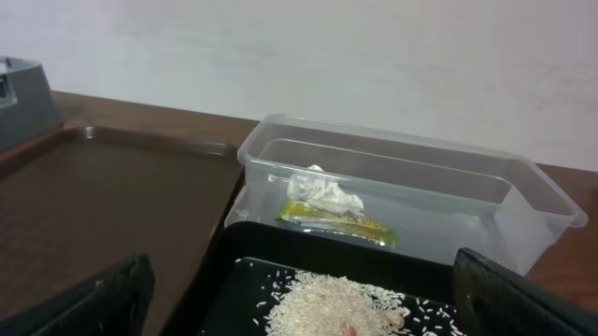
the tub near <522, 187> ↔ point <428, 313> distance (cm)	18.6
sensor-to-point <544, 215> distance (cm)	28.0
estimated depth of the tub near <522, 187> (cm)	33.9
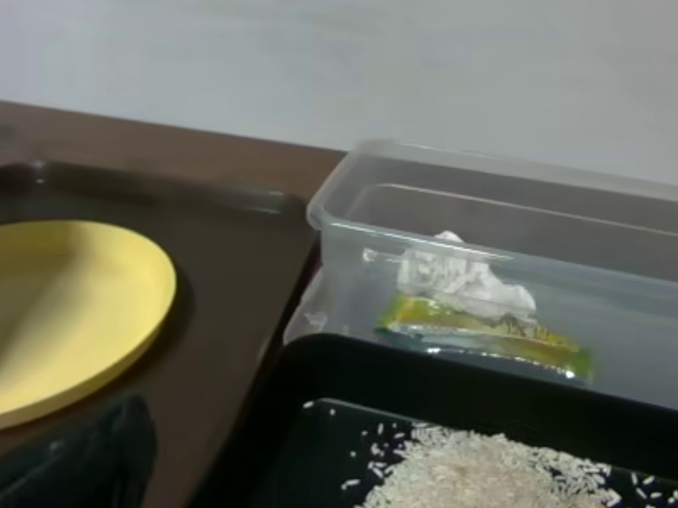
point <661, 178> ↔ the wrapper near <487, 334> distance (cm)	34.9
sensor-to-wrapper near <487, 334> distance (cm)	33.0
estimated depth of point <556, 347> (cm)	32.6
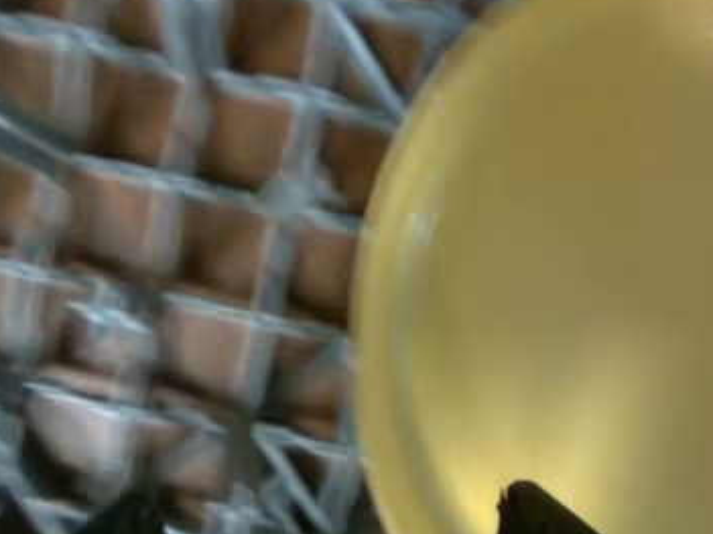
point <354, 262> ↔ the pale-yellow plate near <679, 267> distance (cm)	10.9
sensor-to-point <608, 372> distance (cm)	22.4
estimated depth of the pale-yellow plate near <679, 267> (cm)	22.6
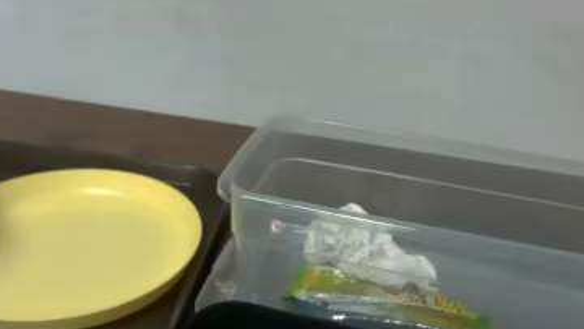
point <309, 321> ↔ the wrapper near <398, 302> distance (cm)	7.2
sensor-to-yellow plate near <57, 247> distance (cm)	38.5
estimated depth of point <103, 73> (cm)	63.7
